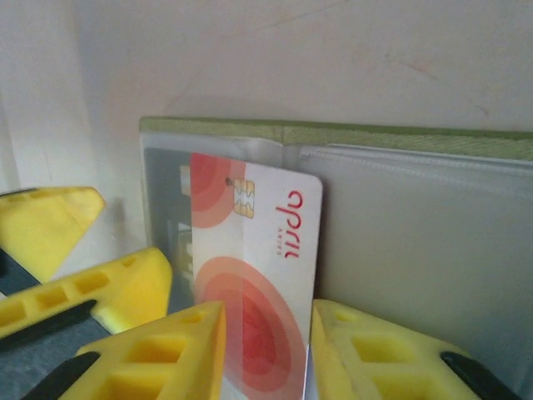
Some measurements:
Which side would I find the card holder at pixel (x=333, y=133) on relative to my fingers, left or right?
right
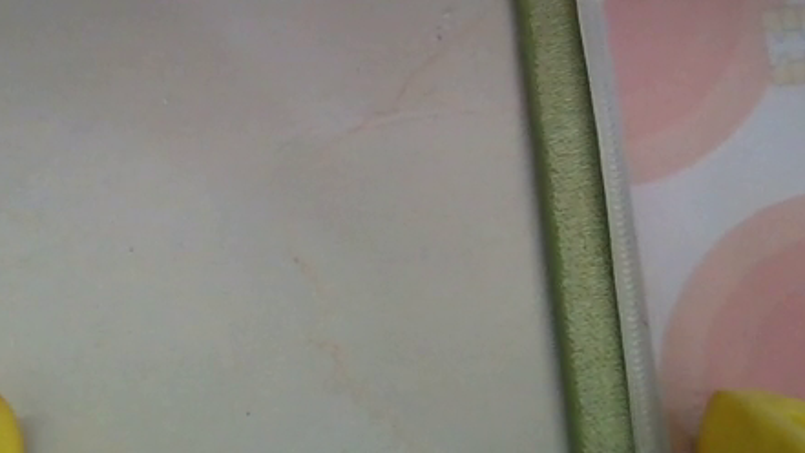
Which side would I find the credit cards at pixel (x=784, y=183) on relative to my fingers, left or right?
right
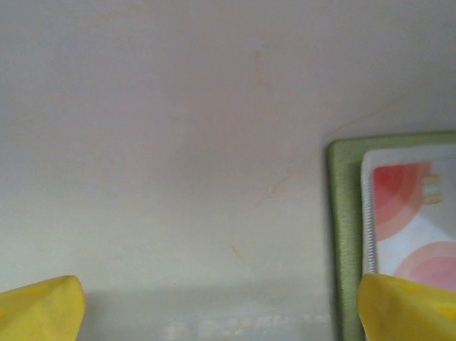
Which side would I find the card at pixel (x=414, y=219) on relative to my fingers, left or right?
right
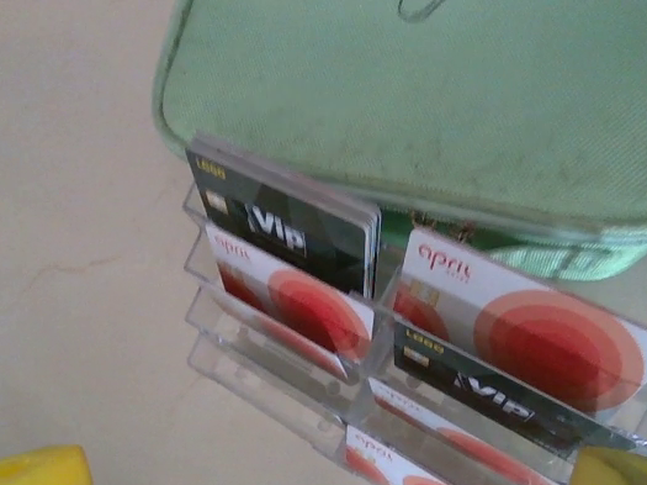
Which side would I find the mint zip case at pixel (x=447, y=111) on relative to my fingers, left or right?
right
